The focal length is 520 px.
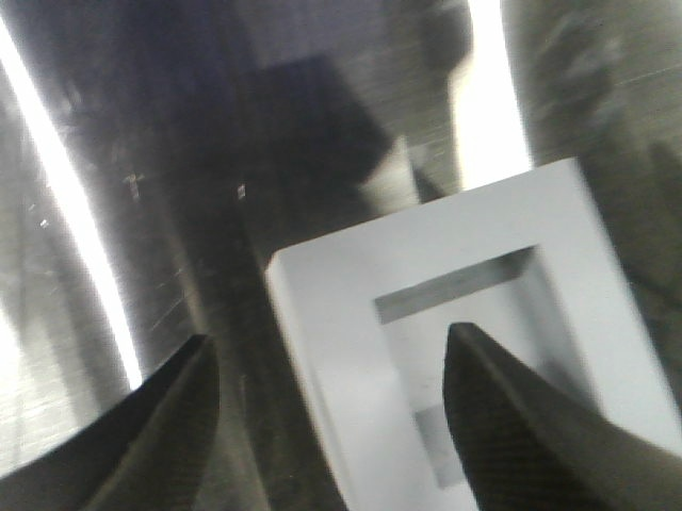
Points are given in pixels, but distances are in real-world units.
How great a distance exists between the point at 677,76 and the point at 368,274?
21.2 centimetres

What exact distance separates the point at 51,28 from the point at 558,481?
9.45 inches

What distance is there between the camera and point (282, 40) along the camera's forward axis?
0.772 ft

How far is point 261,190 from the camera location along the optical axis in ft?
0.730

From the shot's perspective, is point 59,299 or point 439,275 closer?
point 439,275

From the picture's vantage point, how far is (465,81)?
24.6 centimetres

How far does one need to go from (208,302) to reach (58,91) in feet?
0.349

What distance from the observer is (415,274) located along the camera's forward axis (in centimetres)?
14.6

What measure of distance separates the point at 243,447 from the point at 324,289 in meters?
0.096

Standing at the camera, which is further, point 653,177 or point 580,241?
point 653,177

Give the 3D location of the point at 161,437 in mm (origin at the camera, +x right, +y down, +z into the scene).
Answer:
(-25, 31, 81)

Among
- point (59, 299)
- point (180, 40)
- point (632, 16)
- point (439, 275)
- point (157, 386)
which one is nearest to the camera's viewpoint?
point (157, 386)

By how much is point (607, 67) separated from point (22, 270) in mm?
274

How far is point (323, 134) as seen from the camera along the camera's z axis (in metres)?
0.231

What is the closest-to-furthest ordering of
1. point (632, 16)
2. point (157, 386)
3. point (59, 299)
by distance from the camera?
point (157, 386) < point (59, 299) < point (632, 16)

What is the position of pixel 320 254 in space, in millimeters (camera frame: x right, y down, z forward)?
(-2, 6, 144)

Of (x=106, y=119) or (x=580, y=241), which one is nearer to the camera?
(x=580, y=241)

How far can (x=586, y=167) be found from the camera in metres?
0.241

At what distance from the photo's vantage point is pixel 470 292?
0.526ft

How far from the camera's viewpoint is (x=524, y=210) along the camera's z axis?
0.504 ft

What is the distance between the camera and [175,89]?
0.223m

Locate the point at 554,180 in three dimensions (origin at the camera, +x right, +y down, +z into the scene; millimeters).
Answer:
(68, -16, 157)

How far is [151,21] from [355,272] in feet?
0.508
